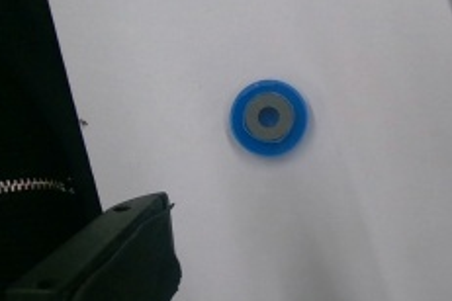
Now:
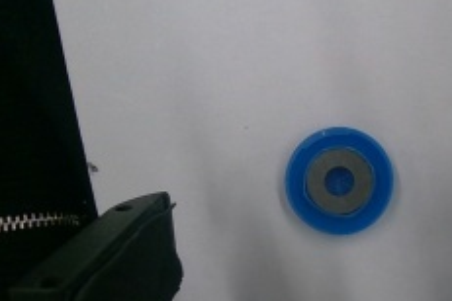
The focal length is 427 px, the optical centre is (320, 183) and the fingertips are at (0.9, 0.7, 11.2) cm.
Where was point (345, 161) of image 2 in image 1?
[272, 102]
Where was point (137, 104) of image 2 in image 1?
[118, 74]
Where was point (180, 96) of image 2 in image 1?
[150, 66]
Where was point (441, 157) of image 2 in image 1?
[342, 97]
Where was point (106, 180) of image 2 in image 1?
[95, 132]
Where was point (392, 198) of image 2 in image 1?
[308, 125]
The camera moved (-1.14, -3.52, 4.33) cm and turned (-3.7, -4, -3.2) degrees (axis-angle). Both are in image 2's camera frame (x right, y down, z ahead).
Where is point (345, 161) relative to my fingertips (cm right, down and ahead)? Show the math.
Match in image 1: (272, 102)
Lens distortion: small
Without the rotation = (272, 102) rotated by (3.7, 4, 3.2) degrees = (307, 72)
Shift in y = 72 − 161 = -89 px
Pixels from centre = 72 − 183 = -111 px
Depth = (focal length × move down − pixels from centre × move ahead) ÷ shift = (427 × (-3.52) − (-111) × 4.33) ÷ (-89) = (-1503.04 − (-480.63)) ÷ (-89) = -1022.41 ÷ (-89) = 11.5 cm
Right of the camera = (x − centre x) × depth ÷ focal length = (345 − 320) × 11.5 ÷ 427 = 0.7 cm
Down from the camera = (y − centre y) × depth ÷ focal length = (161 − 183) × 11.5 ÷ 427 = -0.6 cm
From the fingertips = (right, down, depth) − fingertips = (0.7, -0.6, 11.5) − (0.9, 0.7, 11.2) = (-0.2, -1.3, 0.3) cm
Between the fingers? maybe
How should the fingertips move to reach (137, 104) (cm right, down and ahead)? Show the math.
Match in image 1: (118, 74)
Lens distortion: small
Without the rotation = (118, 74) rotated by (3.7, 4, 3.2) degrees = (157, 38)
Shift in y = 38 − 104 = -66 px
Pixels from centre = 38 − 183 = -145 px
Depth = (focal length × move down − pixels from centre × move ahead) ÷ shift = (427 × (-3.52) − (-145) × 4.33) ÷ (-66) = (-1503.04 − (-627.85)) ÷ (-66) = -875.19 ÷ (-66) = 13.3 cm
Right of the camera = (x − centre x) × depth ÷ focal length = (137 − 320) × 13.3 ÷ 427 = -5.7 cm
Down from the camera = (y − centre y) × depth ÷ focal length = (104 − 183) × 13.3 ÷ 427 = -2.5 cm
From the fingertips = (right, down, depth) − fingertips = (-5.7, -2.5, 13.3) − (0.9, 0.7, 11.2) = (-6.6, -3.2, 2.1) cm
Between the fingers? no
